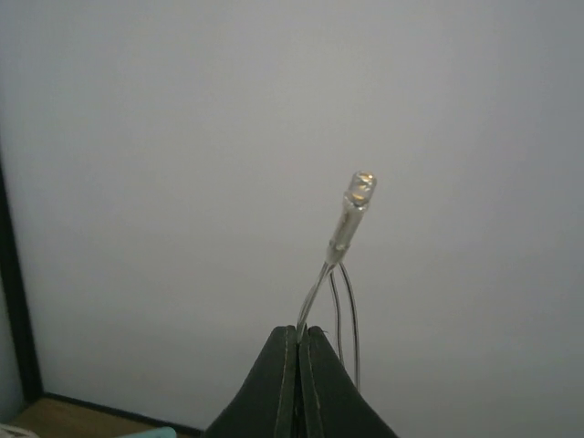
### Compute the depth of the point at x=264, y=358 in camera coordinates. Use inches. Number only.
2.9

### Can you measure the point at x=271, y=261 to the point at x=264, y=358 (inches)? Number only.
20.9

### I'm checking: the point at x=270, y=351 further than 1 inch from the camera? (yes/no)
Yes.

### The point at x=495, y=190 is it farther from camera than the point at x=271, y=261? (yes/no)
No.

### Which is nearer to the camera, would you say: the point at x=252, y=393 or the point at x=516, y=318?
point at x=252, y=393

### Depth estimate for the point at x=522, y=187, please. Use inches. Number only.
18.4

